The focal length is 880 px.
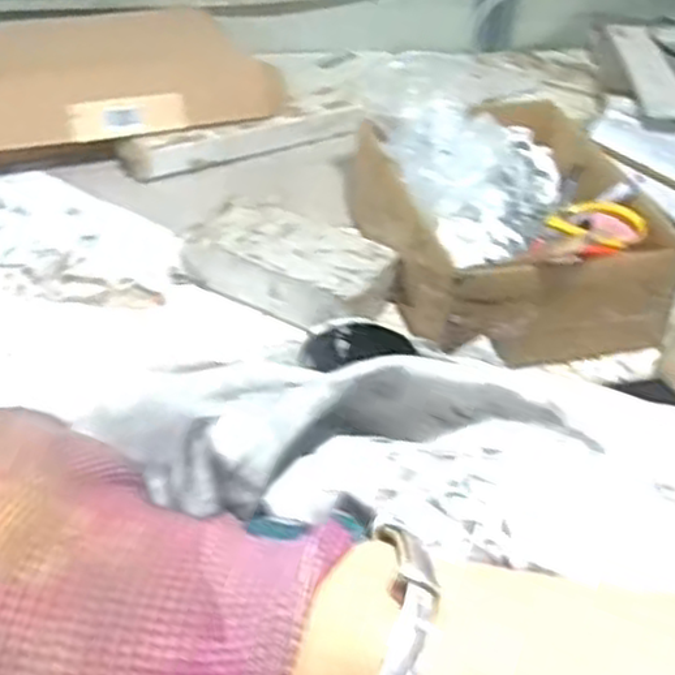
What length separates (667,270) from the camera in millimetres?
838

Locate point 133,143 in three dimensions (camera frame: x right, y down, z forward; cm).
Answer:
(-25.7, -24.3, 108.9)

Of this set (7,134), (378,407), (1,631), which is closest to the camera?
(1,631)

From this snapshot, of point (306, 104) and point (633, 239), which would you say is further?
point (306, 104)

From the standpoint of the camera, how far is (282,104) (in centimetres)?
116.1

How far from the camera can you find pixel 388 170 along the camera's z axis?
2.931 ft

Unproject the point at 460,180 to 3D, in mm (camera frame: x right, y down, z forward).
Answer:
(130, -167, 926)

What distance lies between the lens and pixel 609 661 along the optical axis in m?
0.153

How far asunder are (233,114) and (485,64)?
476mm

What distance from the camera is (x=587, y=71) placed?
1.459 meters

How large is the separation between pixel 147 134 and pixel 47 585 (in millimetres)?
998

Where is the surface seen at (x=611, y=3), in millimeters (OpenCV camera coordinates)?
(478, -583, 1511)

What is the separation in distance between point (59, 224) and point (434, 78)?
1.479 feet

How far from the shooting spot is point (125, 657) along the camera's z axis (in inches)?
5.95

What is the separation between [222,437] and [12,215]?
84.6 cm

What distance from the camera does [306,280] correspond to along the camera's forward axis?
85.5cm

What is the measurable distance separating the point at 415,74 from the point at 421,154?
10.1 cm

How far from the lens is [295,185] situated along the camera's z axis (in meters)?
1.075

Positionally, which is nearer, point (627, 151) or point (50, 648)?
point (50, 648)

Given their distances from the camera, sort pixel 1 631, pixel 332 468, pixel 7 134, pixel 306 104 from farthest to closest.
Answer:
pixel 306 104, pixel 7 134, pixel 332 468, pixel 1 631

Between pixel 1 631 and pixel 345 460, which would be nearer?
pixel 1 631

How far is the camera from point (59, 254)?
930 mm

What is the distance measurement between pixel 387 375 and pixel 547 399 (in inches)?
1.93
